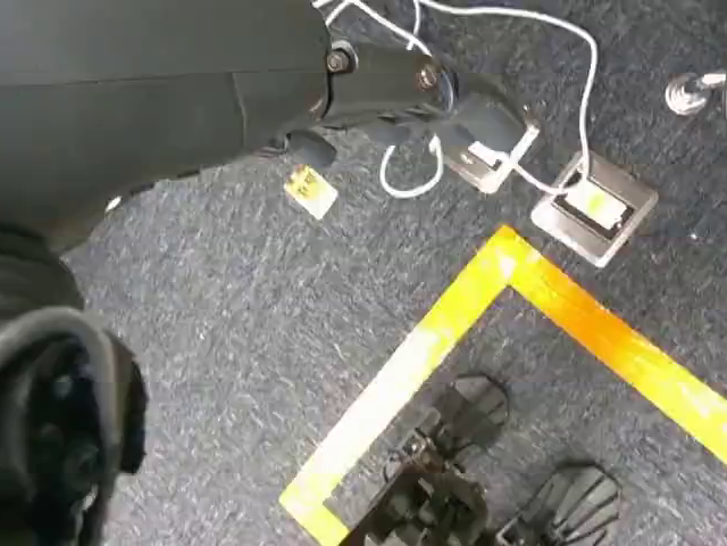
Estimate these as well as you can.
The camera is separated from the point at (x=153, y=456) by 616 millimeters.
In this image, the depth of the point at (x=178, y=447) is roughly 601 millimeters.
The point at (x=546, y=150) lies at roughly 427 millimeters from the camera.
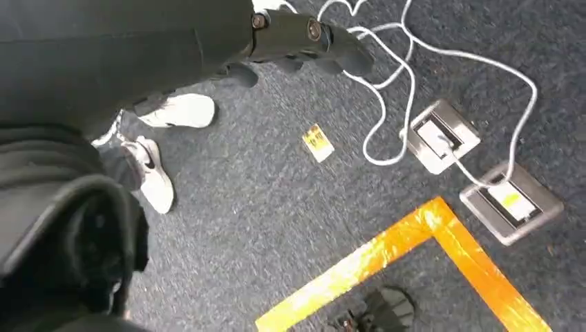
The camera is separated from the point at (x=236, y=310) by 556 millimeters.
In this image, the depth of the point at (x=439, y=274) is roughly 393 millimeters.
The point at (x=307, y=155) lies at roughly 509 millimeters from the camera.
